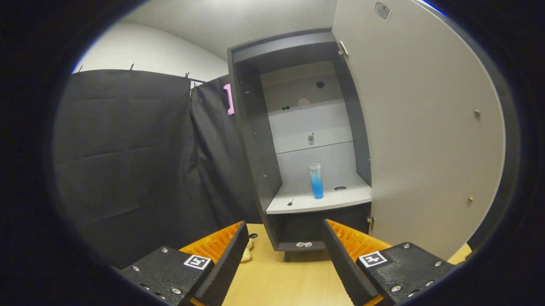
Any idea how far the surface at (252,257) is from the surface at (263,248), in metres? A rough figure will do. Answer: 0.09 metres.
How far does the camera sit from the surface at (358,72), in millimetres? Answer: 299 millimetres.
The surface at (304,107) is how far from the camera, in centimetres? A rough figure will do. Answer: 67 centimetres.
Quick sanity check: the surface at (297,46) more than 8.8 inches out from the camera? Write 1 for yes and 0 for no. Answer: 1
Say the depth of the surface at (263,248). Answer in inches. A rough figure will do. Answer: 26 inches.
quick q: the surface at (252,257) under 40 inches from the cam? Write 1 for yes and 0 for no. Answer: 1
